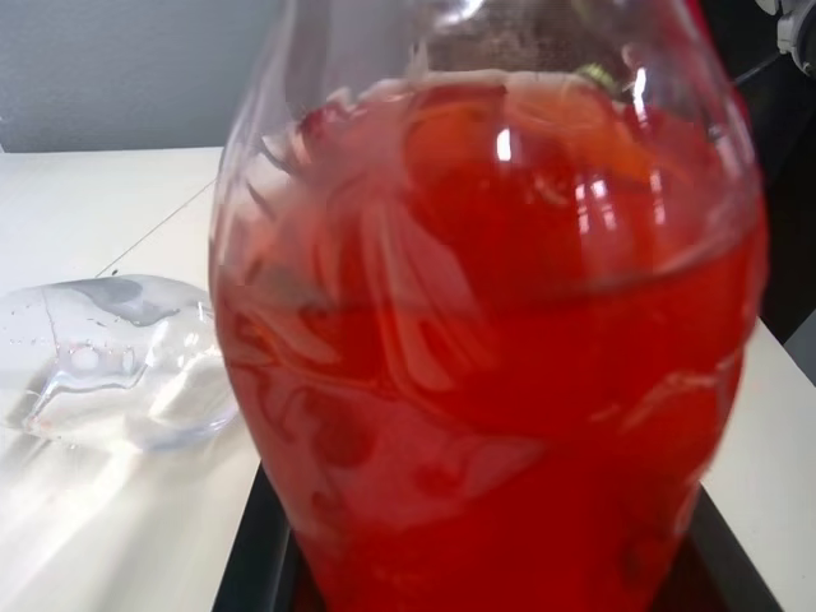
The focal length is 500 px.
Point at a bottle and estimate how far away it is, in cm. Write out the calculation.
Location: (111, 360)
Endpoints: (118, 277), (118, 450)
Apparent span = 450 − 277 = 173 px
Actual span ≈ 7.5 cm
Distance from the camera = focal length × actual span ÷ apparent span = 500 × 7.5 ÷ 173 = 21.7 cm
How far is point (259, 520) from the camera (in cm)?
6.7
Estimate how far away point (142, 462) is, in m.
0.21
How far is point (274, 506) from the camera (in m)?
0.07
